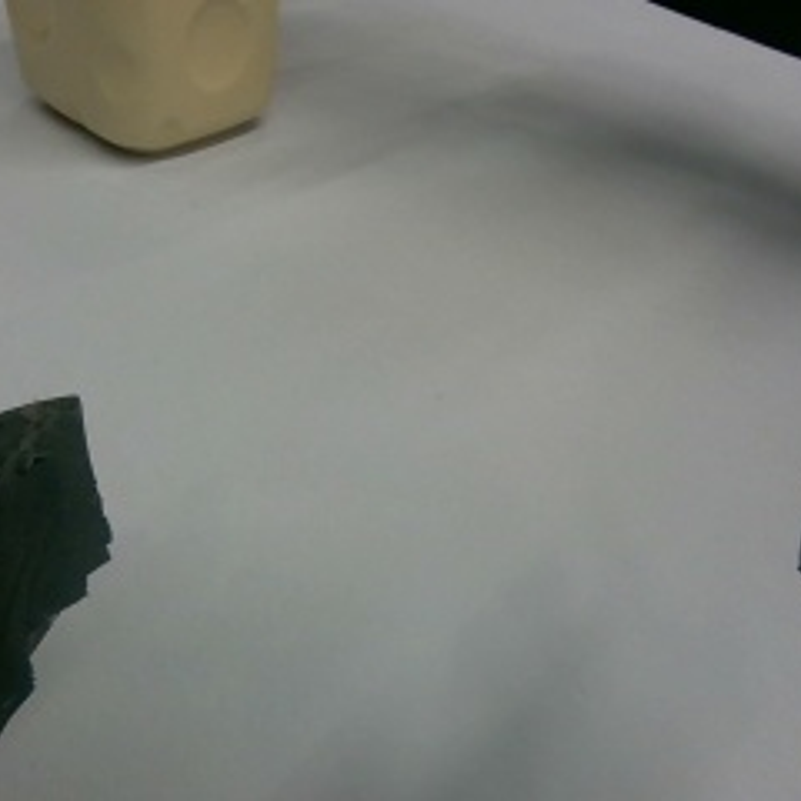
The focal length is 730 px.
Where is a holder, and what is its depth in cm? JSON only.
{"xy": [145, 65], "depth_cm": 25.3}
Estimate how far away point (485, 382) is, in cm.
22.4
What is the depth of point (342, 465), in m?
0.19
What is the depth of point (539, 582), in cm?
17.7
